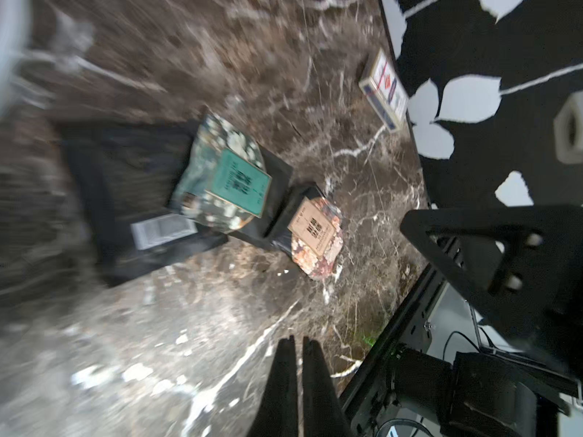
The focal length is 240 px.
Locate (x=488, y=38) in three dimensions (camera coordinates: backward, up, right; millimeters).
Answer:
(-346, 255, 299)

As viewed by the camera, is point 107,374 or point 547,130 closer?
point 107,374

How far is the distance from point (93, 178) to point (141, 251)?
4.7 cm

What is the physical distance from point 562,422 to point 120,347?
329 millimetres

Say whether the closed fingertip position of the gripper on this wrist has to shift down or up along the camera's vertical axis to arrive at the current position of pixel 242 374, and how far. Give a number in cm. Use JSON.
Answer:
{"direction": "down", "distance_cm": 6.8}

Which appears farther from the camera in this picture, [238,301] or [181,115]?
[238,301]

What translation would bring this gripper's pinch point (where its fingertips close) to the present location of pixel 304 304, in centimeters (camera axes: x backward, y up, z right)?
(-14.5, -3.1, 0.7)

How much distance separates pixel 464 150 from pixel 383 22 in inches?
9.87

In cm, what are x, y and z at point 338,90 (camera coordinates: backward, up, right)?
(-28.8, 14.4, 5.7)

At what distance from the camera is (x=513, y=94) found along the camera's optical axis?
1.151 feet

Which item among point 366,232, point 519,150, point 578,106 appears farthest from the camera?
point 519,150

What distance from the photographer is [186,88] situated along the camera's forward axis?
7.22 inches

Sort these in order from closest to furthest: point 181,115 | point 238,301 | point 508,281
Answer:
point 508,281, point 181,115, point 238,301

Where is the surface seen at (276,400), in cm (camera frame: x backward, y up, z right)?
(-6.7, -4.6, -0.4)

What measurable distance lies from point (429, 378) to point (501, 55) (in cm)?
43.5

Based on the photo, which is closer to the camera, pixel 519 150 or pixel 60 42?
pixel 60 42

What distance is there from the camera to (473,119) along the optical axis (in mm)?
399

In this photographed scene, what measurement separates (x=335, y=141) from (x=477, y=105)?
0.30 m

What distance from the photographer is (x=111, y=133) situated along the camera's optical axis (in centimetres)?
15.3

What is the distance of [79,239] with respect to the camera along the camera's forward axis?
14.4 cm

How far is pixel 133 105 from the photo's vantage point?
0.535 ft

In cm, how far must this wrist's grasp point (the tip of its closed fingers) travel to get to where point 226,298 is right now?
11.4

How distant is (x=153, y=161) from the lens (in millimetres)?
165

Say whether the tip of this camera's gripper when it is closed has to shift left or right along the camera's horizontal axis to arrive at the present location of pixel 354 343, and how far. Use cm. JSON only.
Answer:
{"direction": "right", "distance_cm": 6.8}

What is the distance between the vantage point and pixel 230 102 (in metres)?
0.20

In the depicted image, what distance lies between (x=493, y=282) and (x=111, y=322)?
20.6 centimetres

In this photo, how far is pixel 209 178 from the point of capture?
183 millimetres
